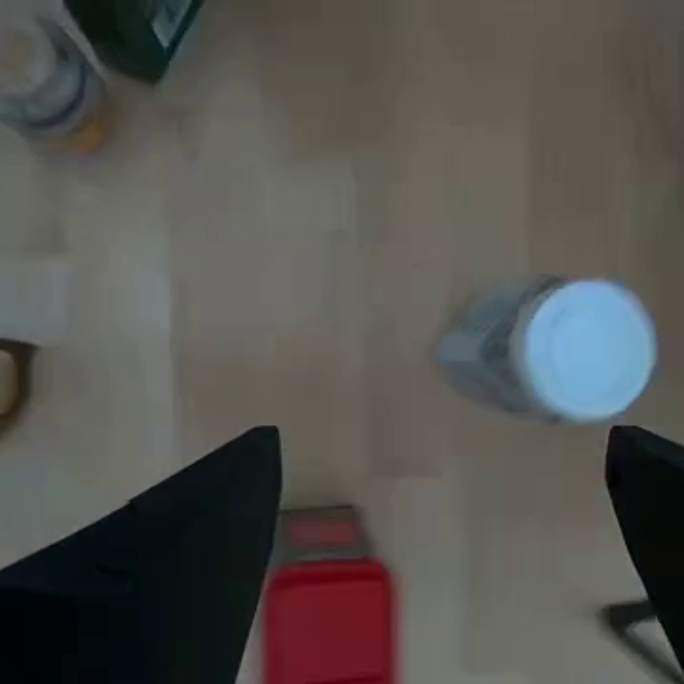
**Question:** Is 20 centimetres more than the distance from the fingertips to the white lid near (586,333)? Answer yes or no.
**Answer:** yes

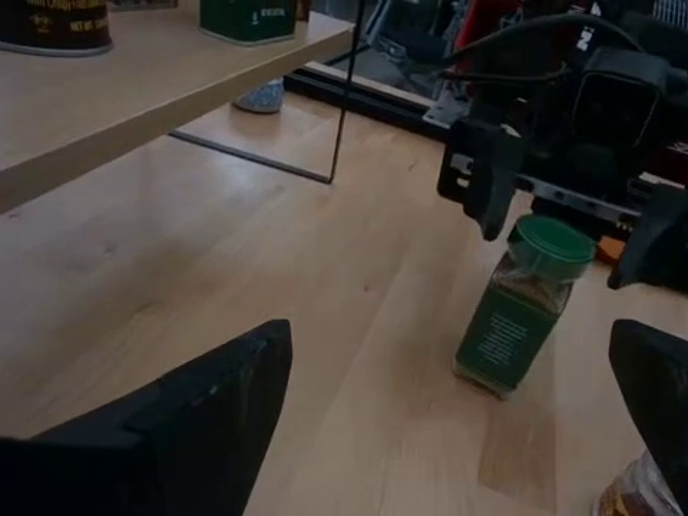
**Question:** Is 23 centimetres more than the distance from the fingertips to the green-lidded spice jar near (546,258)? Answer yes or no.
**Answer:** yes

